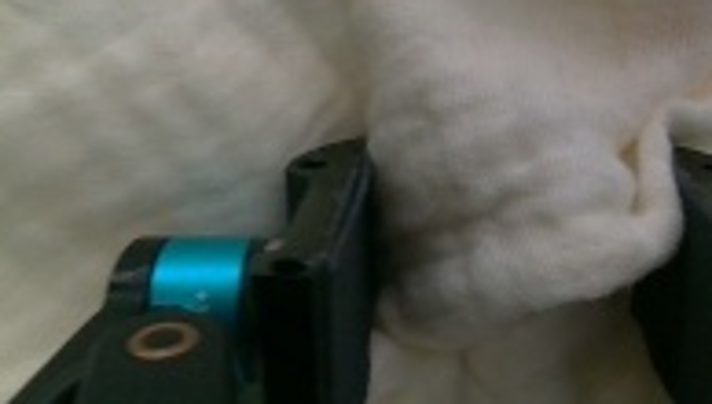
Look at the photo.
Input: how far is it the cloth at column 534, row 9 to point column 456, row 42
Measure in cm. Roughly is fine. Reply in plain English.
Output: The cloth at column 534, row 9 and point column 456, row 42 are 1 centimeter apart.
Input: How far into the scene is the cloth at column 534, row 9, counting from the camera? Measure in cm. Roughly is fine. Reply in plain English.
Output: The cloth at column 534, row 9 sits 9 centimeters from the camera.
Input: Give me the range from the camera to point column 486, row 358. Measure in cm. Roughly is fine. Reply in plain English.
Output: The distance from the camera to point column 486, row 358 is 9 centimeters.
